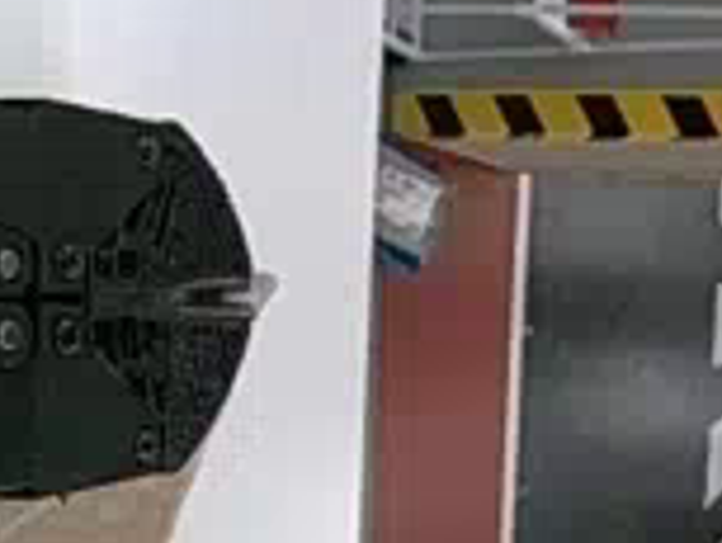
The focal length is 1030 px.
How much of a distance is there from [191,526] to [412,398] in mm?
2086

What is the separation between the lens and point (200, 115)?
0.496 meters

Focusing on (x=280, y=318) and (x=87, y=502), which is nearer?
(x=87, y=502)

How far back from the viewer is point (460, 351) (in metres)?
2.799

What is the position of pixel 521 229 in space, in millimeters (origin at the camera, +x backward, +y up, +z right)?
(-3158, 132, 502)

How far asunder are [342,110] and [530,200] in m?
2.736

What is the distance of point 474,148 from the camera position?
2544 millimetres

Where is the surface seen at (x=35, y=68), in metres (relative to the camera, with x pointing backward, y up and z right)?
(-0.419, 0.076, -0.118)

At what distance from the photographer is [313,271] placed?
1.890 feet

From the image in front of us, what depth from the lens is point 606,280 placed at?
4054 millimetres

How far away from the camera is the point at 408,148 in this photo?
2.558 meters

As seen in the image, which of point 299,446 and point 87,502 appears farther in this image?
point 299,446

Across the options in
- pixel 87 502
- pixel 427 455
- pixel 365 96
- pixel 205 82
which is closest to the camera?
pixel 87 502

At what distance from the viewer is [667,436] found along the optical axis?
518.4 centimetres

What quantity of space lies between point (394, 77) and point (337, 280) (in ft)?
5.861

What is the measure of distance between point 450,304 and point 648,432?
247.7 cm

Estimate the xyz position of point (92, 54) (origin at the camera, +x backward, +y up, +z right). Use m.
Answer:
(-0.442, 0.086, -0.103)

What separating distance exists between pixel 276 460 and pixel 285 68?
20.3cm

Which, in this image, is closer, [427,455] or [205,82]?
[205,82]

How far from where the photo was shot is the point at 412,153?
2.572m

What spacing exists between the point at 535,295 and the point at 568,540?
3.392 ft

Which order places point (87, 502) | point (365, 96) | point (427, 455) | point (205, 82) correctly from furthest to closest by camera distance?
point (427, 455), point (365, 96), point (205, 82), point (87, 502)

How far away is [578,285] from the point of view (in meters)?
3.720
